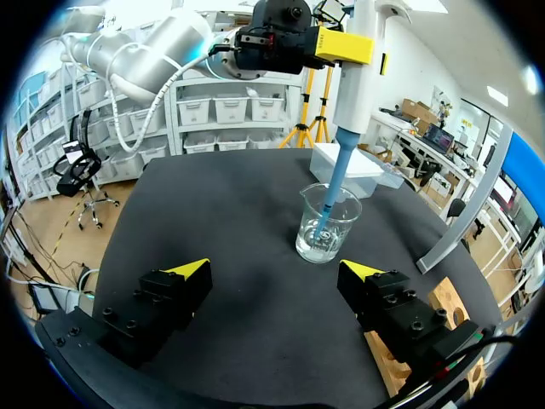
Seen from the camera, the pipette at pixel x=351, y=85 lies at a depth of 4.2 in.
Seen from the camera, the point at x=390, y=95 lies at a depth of 82.4 in.
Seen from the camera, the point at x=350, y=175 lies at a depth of 11.1 in.
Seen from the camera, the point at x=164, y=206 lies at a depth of 10.4 in.
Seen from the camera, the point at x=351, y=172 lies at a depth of 11.1 in.
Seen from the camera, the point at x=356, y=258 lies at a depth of 8.7 in.
